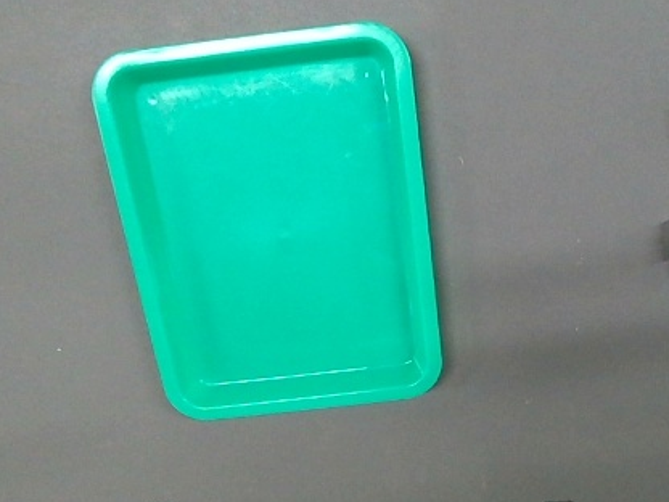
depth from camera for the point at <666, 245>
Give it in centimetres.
55.3 centimetres
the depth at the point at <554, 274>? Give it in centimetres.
56.9 centimetres
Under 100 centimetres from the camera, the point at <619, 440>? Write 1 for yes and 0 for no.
1
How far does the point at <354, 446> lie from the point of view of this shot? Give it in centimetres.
62.6 centimetres
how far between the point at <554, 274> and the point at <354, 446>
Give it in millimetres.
264 millimetres
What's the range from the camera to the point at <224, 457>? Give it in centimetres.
64.3 centimetres
